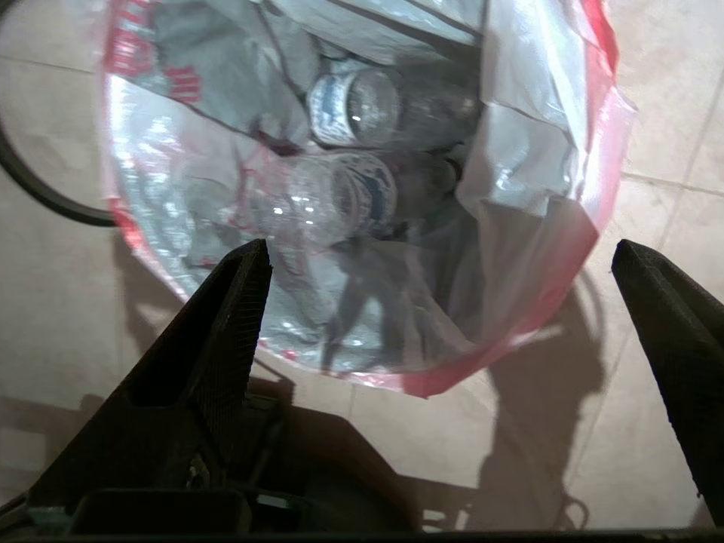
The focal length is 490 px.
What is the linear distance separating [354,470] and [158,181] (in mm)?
515

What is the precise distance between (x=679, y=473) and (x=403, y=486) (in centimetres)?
37.2

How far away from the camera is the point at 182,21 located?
0.912 ft

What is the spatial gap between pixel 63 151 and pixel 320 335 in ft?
1.475

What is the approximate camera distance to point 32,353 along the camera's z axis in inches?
26.82

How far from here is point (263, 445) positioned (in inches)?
21.85

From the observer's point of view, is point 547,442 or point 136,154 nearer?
point 136,154

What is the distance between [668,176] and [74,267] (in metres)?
0.698

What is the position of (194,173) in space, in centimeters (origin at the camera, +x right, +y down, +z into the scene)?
(-10.0, -5.9, 29.8)

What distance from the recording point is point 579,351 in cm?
55.9

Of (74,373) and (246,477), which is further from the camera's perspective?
(74,373)

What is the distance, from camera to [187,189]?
0.297 metres

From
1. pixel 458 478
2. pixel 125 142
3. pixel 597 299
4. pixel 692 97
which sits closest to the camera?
pixel 125 142

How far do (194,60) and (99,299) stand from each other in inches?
17.61

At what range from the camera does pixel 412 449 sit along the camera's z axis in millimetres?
644

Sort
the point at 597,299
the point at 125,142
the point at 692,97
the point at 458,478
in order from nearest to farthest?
the point at 125,142, the point at 692,97, the point at 597,299, the point at 458,478

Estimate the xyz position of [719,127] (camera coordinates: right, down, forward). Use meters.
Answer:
(0.358, -0.145, 0.448)

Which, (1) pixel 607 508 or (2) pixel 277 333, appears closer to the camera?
(2) pixel 277 333

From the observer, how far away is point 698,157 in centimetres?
46.2

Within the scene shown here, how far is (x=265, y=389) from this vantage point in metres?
0.644

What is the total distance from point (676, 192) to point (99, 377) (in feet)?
2.453

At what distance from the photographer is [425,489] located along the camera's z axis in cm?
66.5

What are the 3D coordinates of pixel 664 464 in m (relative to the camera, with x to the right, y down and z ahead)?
(0.398, 0.254, 0.594)
